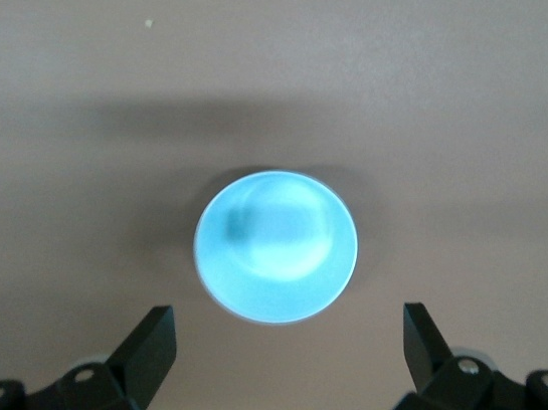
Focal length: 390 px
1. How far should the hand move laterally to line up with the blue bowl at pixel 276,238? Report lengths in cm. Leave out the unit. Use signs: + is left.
+2.1
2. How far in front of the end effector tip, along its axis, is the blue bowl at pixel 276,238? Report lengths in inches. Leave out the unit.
6.4
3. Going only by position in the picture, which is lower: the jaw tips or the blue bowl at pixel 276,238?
the jaw tips
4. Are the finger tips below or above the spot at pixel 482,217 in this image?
below
